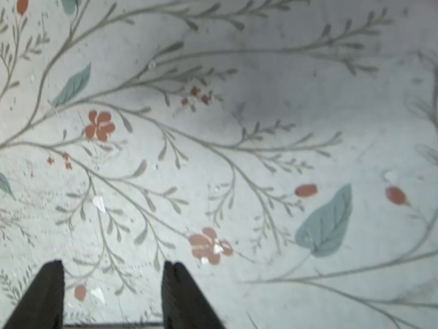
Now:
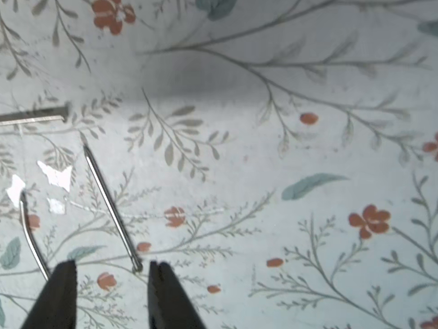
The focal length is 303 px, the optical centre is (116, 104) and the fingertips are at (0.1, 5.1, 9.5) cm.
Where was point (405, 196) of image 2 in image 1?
out of view
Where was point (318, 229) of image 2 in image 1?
out of view
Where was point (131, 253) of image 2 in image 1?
out of view
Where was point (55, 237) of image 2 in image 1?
out of view
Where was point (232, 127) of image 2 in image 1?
out of view
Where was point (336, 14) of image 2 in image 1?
out of view
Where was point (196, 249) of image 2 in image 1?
out of view
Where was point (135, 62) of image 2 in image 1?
[237, 289]
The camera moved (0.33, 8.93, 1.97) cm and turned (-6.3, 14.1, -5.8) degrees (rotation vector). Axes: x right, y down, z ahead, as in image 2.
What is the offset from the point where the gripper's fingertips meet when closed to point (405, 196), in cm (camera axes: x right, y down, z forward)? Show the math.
In image 1: out of view, so can't triangulate
Depth ≈ 15.2 cm
Right of the camera ≈ 14.6 cm
Down from the camera ≈ 4.3 cm
Offset = (right, down, depth) - fingertips = (14.6, 4.3, 15.2) - (0.1, 5.1, 9.5) = (14.5, -0.8, 5.7) cm
If I closed now, would that point be between the fingertips? no
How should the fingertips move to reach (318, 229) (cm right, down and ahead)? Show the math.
In image 1: out of view, so can't triangulate
Depth ≈ 16.1 cm
Right of the camera ≈ 10.8 cm
Down from the camera ≈ 6.2 cm
Offset = (right, down, depth) - fingertips = (10.8, 6.2, 16.1) - (0.1, 5.1, 9.5) = (10.7, 1.1, 6.6) cm
If I closed now, would that point be between the fingertips? no
